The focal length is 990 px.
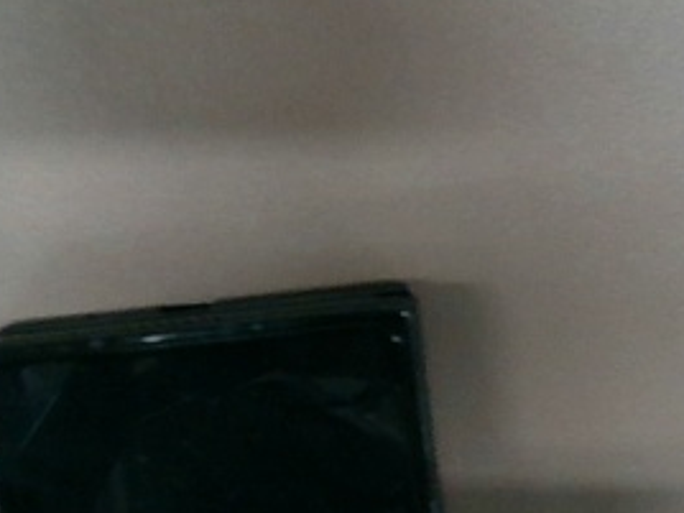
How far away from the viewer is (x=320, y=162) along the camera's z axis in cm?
14.6

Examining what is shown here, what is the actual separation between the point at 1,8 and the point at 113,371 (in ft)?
0.183

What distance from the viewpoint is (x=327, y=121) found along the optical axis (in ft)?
0.471

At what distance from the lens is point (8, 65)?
5.61 inches

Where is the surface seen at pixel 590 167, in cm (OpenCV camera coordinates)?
(3.6, -1.3, 14.4)

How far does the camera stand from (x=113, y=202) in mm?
149

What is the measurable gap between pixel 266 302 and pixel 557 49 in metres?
0.057

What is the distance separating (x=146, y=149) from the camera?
0.480 ft

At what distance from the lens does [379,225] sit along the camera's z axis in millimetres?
149

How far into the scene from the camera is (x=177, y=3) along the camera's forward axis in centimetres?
13.8

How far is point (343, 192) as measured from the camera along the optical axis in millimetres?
147

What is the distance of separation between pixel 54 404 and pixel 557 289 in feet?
0.260

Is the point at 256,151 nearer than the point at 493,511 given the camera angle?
Yes

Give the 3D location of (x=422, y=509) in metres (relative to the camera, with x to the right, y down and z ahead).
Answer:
(0.013, 0.040, 0.157)

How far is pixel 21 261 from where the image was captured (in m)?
0.154

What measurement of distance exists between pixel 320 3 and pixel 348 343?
0.049 metres

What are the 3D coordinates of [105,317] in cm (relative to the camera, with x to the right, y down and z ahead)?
(-3.7, 0.9, 15.5)

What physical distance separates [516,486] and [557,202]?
0.162 ft
